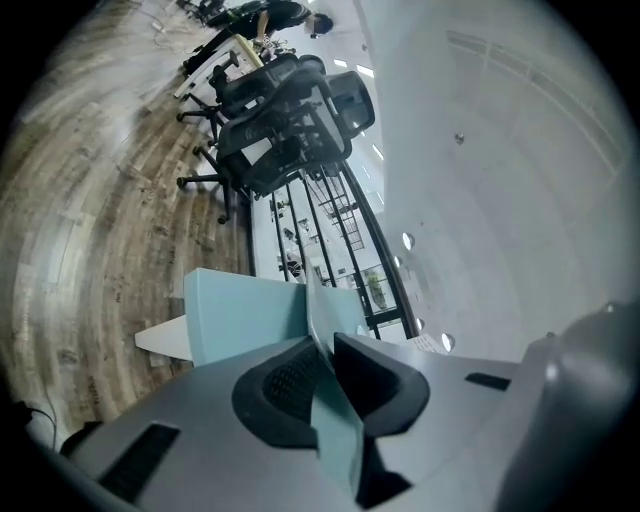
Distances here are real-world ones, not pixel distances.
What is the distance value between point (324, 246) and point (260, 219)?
0.664 m

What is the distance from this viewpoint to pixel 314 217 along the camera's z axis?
1.136m

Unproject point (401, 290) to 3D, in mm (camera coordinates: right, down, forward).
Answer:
(451, 170, 807)

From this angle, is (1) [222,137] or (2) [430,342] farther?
(1) [222,137]

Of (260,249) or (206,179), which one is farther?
(260,249)

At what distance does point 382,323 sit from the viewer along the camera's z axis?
32.52 inches

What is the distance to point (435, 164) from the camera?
2480 millimetres

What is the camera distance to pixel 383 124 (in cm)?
239.3

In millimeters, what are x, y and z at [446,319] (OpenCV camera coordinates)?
(3973, 1886, 3907)

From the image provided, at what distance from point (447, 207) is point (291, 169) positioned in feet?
12.553

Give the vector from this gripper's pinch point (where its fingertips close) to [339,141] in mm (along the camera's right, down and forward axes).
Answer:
(72, -637, 514)

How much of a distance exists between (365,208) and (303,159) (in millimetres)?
511

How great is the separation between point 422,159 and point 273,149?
3.583 metres

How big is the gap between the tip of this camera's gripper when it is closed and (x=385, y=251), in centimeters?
86.6

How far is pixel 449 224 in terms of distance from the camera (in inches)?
119.32

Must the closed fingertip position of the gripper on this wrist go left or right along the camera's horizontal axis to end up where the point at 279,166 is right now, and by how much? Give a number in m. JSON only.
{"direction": "left", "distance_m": 0.254}

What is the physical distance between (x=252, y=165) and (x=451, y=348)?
4835 mm

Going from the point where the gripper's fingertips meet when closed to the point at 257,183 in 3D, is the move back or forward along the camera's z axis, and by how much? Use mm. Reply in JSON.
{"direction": "forward", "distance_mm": 649}

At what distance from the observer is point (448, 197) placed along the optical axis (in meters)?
2.707

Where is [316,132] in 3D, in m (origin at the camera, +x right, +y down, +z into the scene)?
(-0.031, -0.614, 0.594)

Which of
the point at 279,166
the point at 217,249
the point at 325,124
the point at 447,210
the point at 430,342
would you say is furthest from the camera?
the point at 447,210

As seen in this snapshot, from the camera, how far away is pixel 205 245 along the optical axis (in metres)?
0.812

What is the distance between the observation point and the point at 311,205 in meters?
1.178

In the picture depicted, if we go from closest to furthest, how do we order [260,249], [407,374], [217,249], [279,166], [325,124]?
1. [407,374]
2. [325,124]
3. [279,166]
4. [217,249]
5. [260,249]

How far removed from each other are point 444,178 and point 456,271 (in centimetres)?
238.4

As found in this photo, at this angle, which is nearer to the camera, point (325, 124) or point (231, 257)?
point (325, 124)

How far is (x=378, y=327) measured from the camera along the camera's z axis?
0.831m
